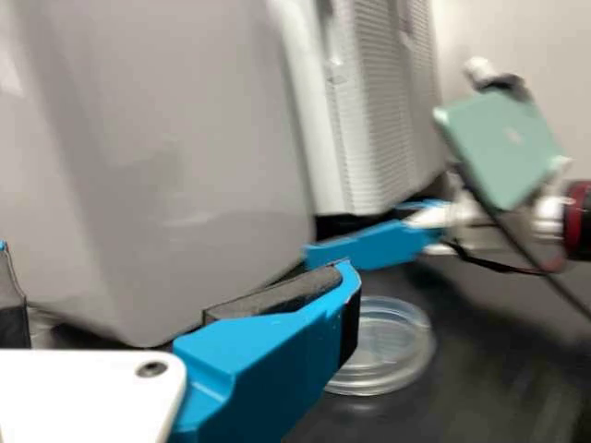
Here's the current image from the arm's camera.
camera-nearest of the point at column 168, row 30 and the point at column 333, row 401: The point at column 333, row 401.
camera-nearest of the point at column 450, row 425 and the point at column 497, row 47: The point at column 450, row 425.
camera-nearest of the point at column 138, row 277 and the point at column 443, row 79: The point at column 138, row 277.
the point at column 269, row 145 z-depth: 458 millimeters.
